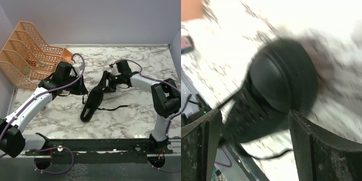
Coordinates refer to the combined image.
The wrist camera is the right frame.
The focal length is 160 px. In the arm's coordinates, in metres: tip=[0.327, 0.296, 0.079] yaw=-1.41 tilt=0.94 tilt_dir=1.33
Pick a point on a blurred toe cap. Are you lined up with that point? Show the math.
Blurred toe cap: pixel (281, 75)
Where the gripper would land, going straight down: (270, 104)
Gap right in the picture ≈ 0.010 m
Gap up in the picture ≈ 0.034 m
Picture right, in the arm's axes = (cos(yaw), sin(yaw)) = (cos(-1.41), sin(-1.41)) = (0.160, -0.987)
Picture up, in the arm's axes = (-sin(yaw), cos(yaw)) = (0.987, 0.160)
Move = gap right × picture right + gap up × picture up = 0.010 × (0.160, -0.987) + 0.034 × (0.987, 0.160) = (0.035, -0.004) m
Goal = tip + move = (0.327, 0.296) + (0.035, -0.004) = (0.362, 0.292) m
Distance to move = √(0.035² + (-0.004)²) = 0.035 m
Lined up (within 0.02 m)? 0.035 ≥ 0.02, so no
